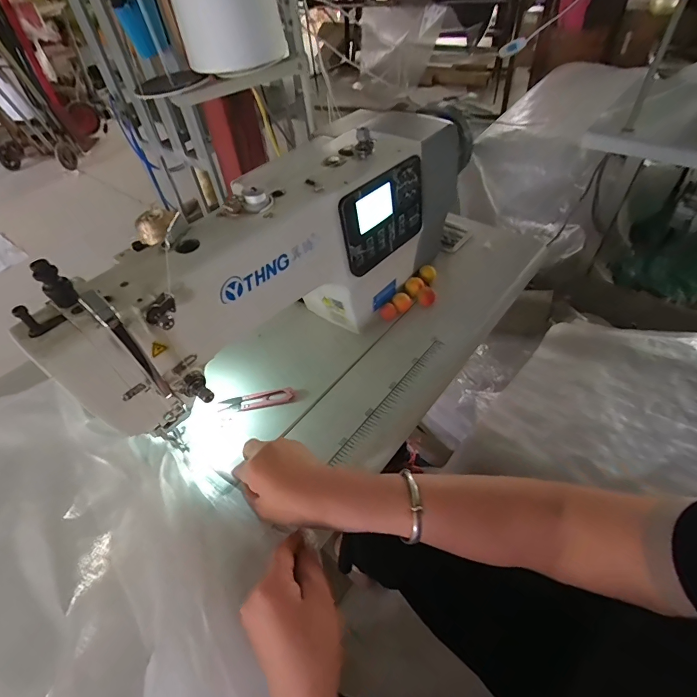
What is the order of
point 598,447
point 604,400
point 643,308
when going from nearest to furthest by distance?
point 598,447
point 604,400
point 643,308

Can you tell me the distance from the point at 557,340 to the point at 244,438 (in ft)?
2.562

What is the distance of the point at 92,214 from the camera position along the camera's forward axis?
2238mm

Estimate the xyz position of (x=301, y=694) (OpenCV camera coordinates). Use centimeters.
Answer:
(-3.3, 24.2, 27.3)

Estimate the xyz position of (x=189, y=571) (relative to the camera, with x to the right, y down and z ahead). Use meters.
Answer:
(-0.142, 0.199, 0.349)

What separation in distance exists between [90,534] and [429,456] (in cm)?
87.8

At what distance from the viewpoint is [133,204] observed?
2.296m

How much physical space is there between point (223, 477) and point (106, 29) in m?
1.695

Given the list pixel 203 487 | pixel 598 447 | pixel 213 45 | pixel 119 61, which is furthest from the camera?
pixel 119 61

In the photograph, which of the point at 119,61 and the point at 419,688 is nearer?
the point at 419,688

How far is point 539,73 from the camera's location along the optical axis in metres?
2.235

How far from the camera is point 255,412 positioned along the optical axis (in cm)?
49.6

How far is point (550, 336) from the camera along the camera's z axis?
957 millimetres

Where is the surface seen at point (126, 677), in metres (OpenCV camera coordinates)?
(-0.184, 0.272, 0.323)

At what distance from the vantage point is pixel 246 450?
42.1cm

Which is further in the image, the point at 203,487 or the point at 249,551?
the point at 203,487

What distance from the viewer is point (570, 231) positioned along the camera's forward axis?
4.394ft

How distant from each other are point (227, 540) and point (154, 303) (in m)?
0.239

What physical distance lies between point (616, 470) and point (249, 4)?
95.7 centimetres

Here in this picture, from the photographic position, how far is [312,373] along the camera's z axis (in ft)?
1.983

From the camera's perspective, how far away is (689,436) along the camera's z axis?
709 mm

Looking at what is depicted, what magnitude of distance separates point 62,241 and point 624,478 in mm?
2570
